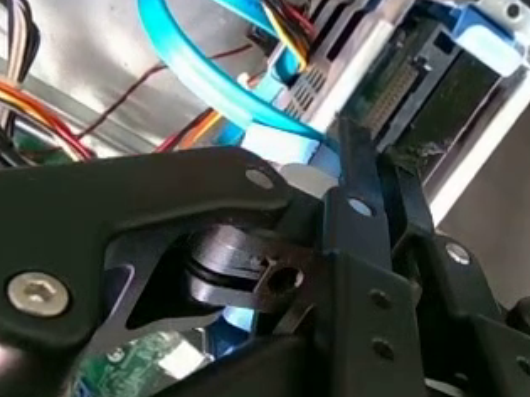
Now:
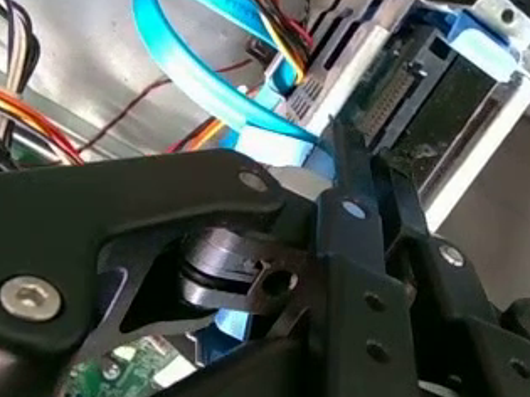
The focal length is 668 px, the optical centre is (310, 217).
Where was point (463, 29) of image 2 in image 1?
[468, 25]
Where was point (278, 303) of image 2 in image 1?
[284, 301]
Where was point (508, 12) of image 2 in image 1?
[514, 7]
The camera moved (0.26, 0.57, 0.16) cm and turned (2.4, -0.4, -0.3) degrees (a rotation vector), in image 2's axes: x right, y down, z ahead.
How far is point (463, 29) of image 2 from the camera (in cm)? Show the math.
Same point in image 1: (468, 25)
Lens distortion: small
With the camera's turn undone = (468, 25) rotated by (-2.4, 0.4, 0.3) degrees = (472, 55)
Disparity in y = 55 - 29 = 26 px
Pixels from centre = 55 - 217 = -162 px
Depth = (focal length · move down - pixels from centre · move ahead) / disparity = (668 · 0.57 - (-162) · 0.16) / 26 = (380.76 - (-25.92)) / 26 = 406.68 / 26 = 15.6 cm
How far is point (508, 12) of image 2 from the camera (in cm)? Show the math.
Same point in image 1: (514, 7)
Lens distortion: small
With the camera's turn undone = (514, 7) rotated by (-2.4, 0.4, 0.3) degrees = (518, 38)
Disparity in y = 38 - 12 = 26 px
Pixels from centre = 38 - 217 = -179 px
Depth = (focal length · move down - pixels from centre · move ahead) / disparity = (668 · 0.57 - (-179) · 0.16) / 26 = (380.76 - (-28.64)) / 26 = 409.4 / 26 = 15.7 cm
